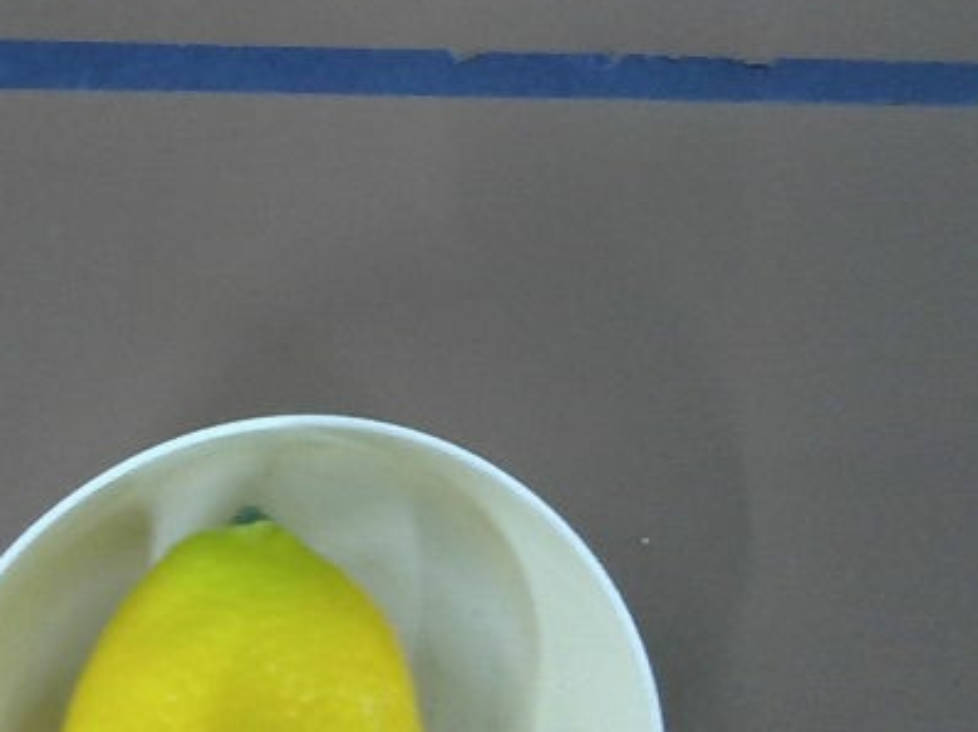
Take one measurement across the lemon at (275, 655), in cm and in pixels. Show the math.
Actual size ≈ 4.8 cm
Endpoints: (92, 655), (401, 655)
Apparent size = 401 − 92 = 309 px
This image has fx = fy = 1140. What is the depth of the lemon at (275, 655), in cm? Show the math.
Depth = focal length × actual size / apparent size = 1140 × 4.8 / 309 = 17.7 cm
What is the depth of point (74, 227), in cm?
22.7
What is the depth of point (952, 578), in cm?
24.5
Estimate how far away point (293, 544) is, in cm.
18.6
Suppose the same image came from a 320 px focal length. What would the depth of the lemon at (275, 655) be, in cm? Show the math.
Depth = focal length × actual size / apparent size = 320 × 4.8 / 309 = 5.0 cm
